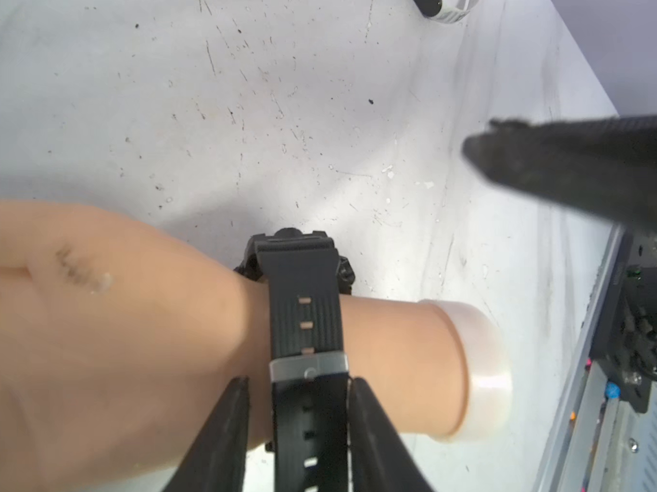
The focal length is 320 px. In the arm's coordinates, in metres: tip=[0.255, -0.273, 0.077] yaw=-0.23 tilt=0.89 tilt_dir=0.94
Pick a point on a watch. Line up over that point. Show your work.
Watch: at (291, 258)
Going straight down, the gripper lands at: (301, 396)
Gap right in the image ≈ -0.005 m
Gap up in the image ≈ 0.038 m
Image right, in the arm's axes = (cos(yaw), sin(yaw)) = (cos(-0.23), sin(-0.23)) = (0.974, -0.228)
Image up, in the arm's axes = (-sin(yaw), cos(yaw)) = (0.228, 0.974)
Move = gap right · image right + gap up · image up = -0.005 · (0.974, -0.228) + 0.038 · (0.228, 0.974) = (0.004, 0.038) m
New position = tip + move = (0.255, -0.273) + (0.004, 0.038) = (0.259, -0.235) m
Length of the move = √(0.004² + 0.038²) = 0.038 m
Lined up already (within 0.02 m)? 0.038 ≥ 0.02, so no
